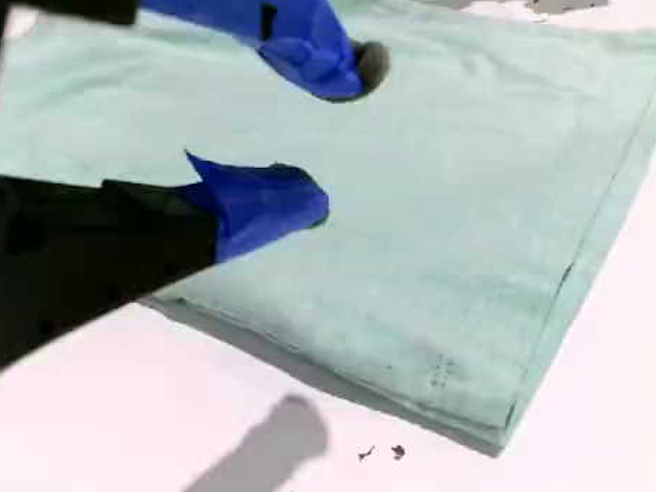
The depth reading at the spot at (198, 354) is 19cm.
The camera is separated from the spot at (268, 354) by 18cm.
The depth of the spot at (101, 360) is 19cm.
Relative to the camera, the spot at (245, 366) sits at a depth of 18cm.
